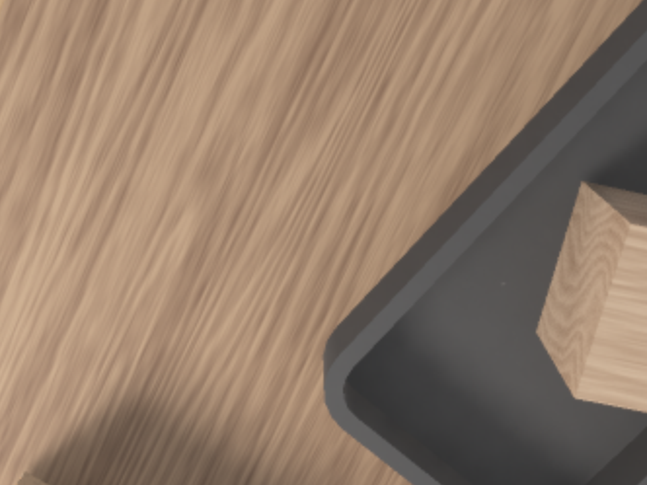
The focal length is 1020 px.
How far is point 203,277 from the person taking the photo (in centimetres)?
26.7

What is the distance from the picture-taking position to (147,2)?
247mm

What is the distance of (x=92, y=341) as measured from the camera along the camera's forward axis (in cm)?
27.1

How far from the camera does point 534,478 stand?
0.281 m

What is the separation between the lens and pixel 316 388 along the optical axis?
0.276 meters

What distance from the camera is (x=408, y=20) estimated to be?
0.818 ft
